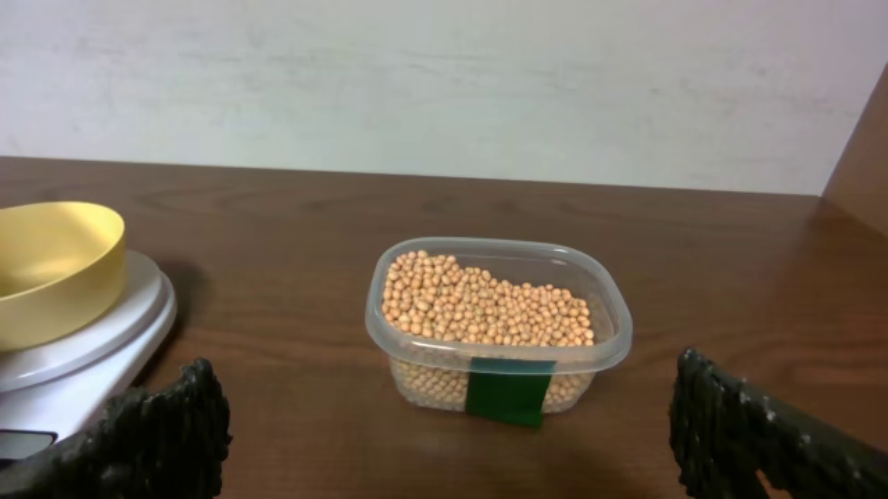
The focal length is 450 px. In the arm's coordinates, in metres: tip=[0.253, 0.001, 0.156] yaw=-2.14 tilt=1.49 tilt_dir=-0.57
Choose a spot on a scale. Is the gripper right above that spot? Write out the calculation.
Scale: at (96, 340)
Spot straight below the gripper: below the picture
Error right in the picture ≈ -0.210 m
Error up in the picture ≈ 0.145 m
Picture right, in the arm's axes = (cos(yaw), sin(yaw)) = (cos(-2.14), sin(-2.14)) = (-0.539, -0.842)
Picture up, in the arm's axes = (-sin(yaw), cos(yaw)) = (0.842, -0.539)
Move = error right × picture right + error up × picture up = -0.210 × (-0.539, -0.842) + 0.145 × (0.842, -0.539) = (0.235, 0.099) m
New position = tip + move = (0.253, 0.001) + (0.235, 0.099) = (0.488, 0.100) m
Distance to move = √(0.235² + 0.099²) = 0.255 m
Lined up (within 0.02 m)? 0.255 ≥ 0.02, so no
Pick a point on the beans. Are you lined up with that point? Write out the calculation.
Beans: at (484, 300)
Spot straight below the gripper: below the picture
Error right in the picture ≈ 0.033 m
Error up in the picture ≈ 0.185 m
Picture right, in the arm's axes = (cos(yaw), sin(yaw)) = (cos(-2.14), sin(-2.14)) = (-0.539, -0.842)
Picture up, in the arm's axes = (-sin(yaw), cos(yaw)) = (0.842, -0.539)
Move = error right × picture right + error up × picture up = 0.033 × (-0.539, -0.842) + 0.185 × (0.842, -0.539) = (0.138, -0.128) m
New position = tip + move = (0.253, 0.001) + (0.138, -0.128) = (0.391, -0.127) m
Distance to move = √(0.138² + (-0.128)²) = 0.188 m
Lined up (within 0.02 m)? 0.188 ≥ 0.02, so no
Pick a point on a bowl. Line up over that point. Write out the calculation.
Bowl: at (50, 264)
Spot straight below the gripper: below the picture
Error right in the picture ≈ -0.281 m
Error up in the picture ≈ 0.207 m
Picture right, in the arm's axes = (cos(yaw), sin(yaw)) = (cos(-2.14), sin(-2.14)) = (-0.539, -0.842)
Picture up, in the arm's axes = (-sin(yaw), cos(yaw)) = (0.842, -0.539)
Move = error right × picture right + error up × picture up = -0.281 × (-0.539, -0.842) + 0.207 × (0.842, -0.539) = (0.326, 0.125) m
New position = tip + move = (0.253, 0.001) + (0.326, 0.125) = (0.579, 0.126) m
Distance to move = √(0.326² + 0.125²) = 0.349 m
Already lined up (within 0.02 m)? 0.349 ≥ 0.02, so no
